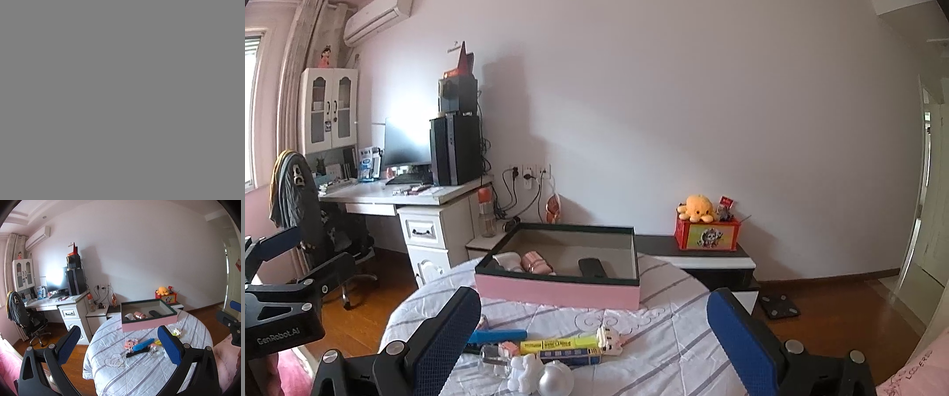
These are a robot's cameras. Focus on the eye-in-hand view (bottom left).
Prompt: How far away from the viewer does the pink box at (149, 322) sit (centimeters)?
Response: About 39.3 centimeters from the camera.

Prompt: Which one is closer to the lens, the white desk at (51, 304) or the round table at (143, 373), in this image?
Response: That would be the round table.

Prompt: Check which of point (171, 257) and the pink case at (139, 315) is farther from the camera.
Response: Looks like point (171, 257).

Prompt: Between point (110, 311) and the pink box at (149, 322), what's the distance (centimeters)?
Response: About 101.3 centimeters apart.

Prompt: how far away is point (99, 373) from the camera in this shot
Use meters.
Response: Point (99, 373) sits about 0.213 meters away.

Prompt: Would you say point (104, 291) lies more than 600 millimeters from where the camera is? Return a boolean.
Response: True

